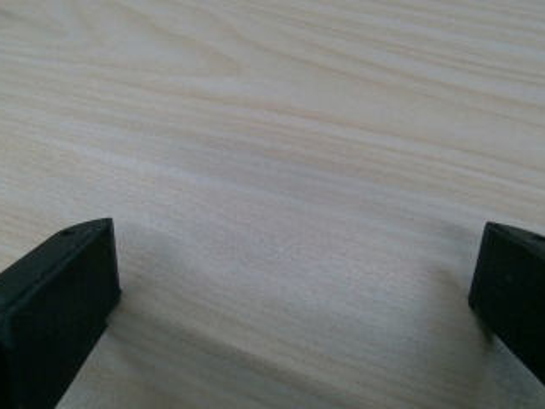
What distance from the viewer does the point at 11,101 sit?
0.412 feet

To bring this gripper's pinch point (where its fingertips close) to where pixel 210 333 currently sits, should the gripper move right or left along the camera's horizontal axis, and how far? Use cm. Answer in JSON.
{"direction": "left", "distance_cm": 2.0}

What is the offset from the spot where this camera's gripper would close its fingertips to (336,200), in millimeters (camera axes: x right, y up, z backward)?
(15, 10, -1)

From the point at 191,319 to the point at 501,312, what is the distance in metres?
0.07

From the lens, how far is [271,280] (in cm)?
10.2

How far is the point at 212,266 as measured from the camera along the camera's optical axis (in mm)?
103

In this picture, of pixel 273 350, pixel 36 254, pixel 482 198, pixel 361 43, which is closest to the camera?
pixel 36 254

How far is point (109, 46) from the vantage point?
0.455ft

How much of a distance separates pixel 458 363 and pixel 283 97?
0.10 metres

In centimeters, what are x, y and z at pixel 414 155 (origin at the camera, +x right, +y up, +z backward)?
(4.6, 1.6, -12.1)

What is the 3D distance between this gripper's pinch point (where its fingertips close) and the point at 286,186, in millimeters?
14

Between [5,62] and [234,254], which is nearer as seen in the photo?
[234,254]

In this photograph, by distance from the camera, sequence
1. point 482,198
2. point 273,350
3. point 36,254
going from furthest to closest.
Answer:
point 482,198 → point 273,350 → point 36,254

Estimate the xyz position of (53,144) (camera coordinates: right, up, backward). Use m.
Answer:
(-0.072, 0.020, -0.119)

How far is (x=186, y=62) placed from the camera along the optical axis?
5.37 inches

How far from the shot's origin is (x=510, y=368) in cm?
9.5

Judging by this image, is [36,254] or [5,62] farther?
[5,62]

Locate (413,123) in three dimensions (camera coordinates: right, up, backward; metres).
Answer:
(0.047, 0.027, -0.127)

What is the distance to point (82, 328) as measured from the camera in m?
0.07

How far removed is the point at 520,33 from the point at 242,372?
160 mm

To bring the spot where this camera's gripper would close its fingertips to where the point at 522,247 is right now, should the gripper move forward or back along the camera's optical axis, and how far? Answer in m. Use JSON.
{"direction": "back", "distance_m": 0.036}

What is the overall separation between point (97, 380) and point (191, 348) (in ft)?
0.08

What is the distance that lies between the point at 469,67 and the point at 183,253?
12.2 centimetres

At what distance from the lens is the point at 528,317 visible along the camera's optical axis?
76 mm

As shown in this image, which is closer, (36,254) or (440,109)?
(36,254)

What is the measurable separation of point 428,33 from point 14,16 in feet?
0.55

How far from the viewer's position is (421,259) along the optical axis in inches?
4.19
